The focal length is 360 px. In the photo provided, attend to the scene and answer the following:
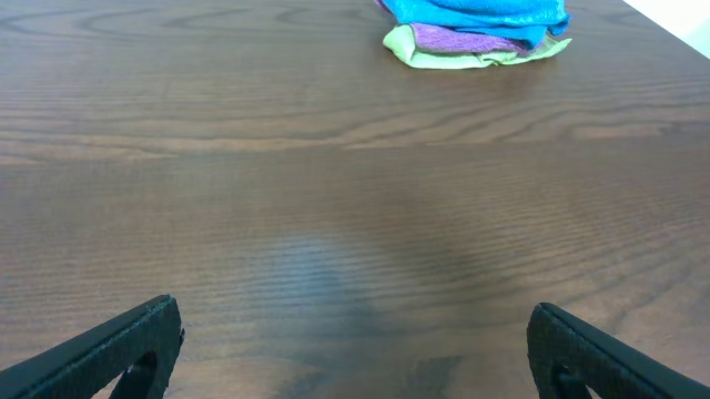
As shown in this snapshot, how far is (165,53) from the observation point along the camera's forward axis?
400 mm

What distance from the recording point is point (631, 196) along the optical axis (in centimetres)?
29.9

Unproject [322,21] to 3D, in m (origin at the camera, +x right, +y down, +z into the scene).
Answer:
(-0.038, -0.231, 0.469)

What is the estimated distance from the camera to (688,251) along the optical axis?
0.876ft

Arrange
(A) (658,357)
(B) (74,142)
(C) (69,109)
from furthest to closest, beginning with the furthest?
1. (C) (69,109)
2. (B) (74,142)
3. (A) (658,357)

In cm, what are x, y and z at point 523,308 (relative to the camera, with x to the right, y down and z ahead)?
(11.1, 7.2, 23.1)

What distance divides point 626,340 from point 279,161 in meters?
0.273

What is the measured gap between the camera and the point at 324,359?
0.671 ft

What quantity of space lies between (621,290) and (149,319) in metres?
0.283

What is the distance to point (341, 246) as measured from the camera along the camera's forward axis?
0.831ft

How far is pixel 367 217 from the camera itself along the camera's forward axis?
0.270m

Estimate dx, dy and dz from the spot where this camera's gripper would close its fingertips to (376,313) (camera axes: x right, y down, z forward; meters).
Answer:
(0.016, 0.037, 0.129)

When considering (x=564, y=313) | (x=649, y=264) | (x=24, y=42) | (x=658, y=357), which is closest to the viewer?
(x=564, y=313)

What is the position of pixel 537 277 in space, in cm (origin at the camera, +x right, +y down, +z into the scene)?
(12.8, 5.5, 24.6)

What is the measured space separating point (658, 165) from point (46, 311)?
487mm

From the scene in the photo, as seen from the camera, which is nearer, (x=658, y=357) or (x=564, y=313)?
(x=564, y=313)

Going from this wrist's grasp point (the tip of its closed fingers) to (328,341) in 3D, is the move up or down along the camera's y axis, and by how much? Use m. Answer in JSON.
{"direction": "down", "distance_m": 0.050}

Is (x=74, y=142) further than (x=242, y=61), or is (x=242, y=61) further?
(x=242, y=61)

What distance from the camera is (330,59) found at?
16.21 inches

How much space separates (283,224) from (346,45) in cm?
26.8

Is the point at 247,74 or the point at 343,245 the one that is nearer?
the point at 343,245

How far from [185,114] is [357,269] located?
0.223m

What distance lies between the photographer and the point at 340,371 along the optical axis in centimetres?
20.1

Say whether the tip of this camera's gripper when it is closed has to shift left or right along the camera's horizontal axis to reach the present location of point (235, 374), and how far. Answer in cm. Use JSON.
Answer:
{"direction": "left", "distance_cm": 6.4}

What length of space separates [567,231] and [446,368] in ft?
0.488

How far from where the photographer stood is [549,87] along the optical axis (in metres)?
0.400

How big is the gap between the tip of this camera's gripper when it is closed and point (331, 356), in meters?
0.125
